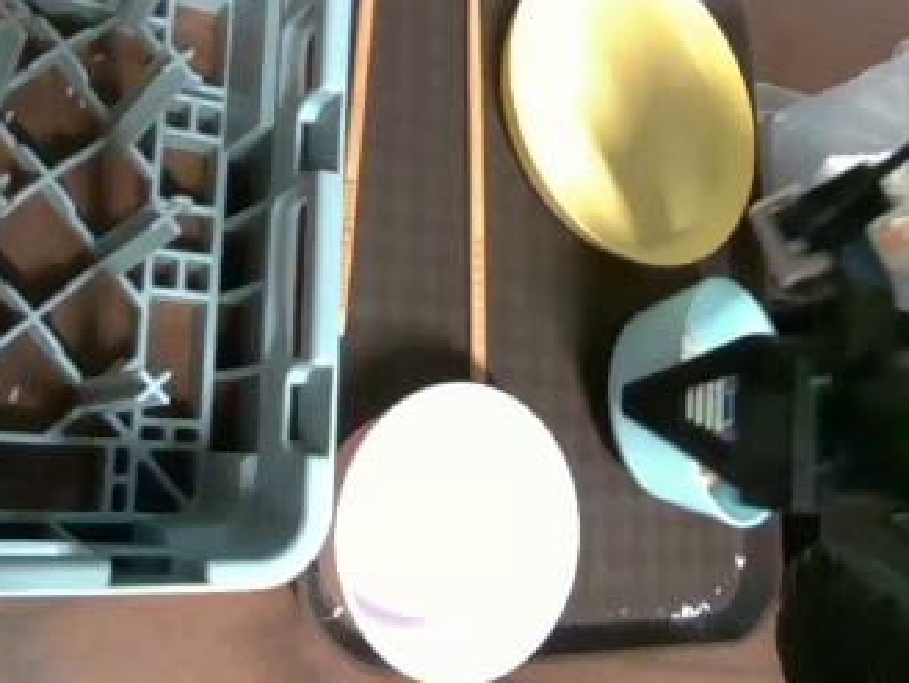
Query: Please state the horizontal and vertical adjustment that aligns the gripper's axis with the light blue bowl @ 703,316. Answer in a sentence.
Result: In the gripper's frame, pointing the fingers straight at the light blue bowl @ 703,316 calls for a shift of 17.0 centimeters right and 13.2 centimeters down.
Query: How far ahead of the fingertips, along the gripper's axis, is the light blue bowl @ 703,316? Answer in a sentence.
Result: The forward distance from the fingertips along the gripper's axis to the light blue bowl @ 703,316 is 30.2 centimeters.
